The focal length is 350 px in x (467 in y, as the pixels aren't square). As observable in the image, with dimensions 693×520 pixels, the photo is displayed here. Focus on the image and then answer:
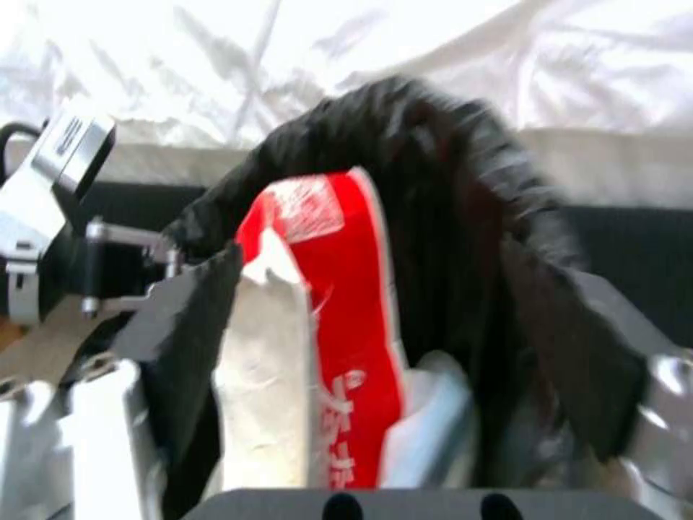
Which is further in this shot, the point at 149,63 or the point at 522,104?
the point at 149,63

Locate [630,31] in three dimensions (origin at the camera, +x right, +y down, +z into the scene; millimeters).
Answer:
(184, -111, 230)

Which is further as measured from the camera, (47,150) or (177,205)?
(177,205)

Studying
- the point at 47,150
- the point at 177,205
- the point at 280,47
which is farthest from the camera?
the point at 177,205

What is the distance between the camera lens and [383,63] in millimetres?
291

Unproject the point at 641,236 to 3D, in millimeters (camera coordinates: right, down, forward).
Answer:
(258, -14, 309)

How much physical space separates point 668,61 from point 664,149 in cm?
4.9

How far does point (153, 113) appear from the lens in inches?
15.02

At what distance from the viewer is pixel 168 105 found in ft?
1.221

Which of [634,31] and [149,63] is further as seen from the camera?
[149,63]

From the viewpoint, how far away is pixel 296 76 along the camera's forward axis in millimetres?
322

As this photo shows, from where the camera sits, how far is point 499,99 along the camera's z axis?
274 millimetres

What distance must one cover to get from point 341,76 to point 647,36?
215 millimetres

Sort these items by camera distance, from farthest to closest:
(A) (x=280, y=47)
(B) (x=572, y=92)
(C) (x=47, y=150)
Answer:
(A) (x=280, y=47) → (B) (x=572, y=92) → (C) (x=47, y=150)

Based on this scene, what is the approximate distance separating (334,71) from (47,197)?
8.55 inches

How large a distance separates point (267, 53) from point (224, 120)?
71mm

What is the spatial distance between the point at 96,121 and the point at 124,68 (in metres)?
0.212

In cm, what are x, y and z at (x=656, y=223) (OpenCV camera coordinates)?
(26.3, -2.1, 30.0)

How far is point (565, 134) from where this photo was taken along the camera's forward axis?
269 mm

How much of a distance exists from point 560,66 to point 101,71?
1.522ft

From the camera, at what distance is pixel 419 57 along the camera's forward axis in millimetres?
280

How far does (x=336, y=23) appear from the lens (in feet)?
0.983

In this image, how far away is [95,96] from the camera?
41.2 centimetres
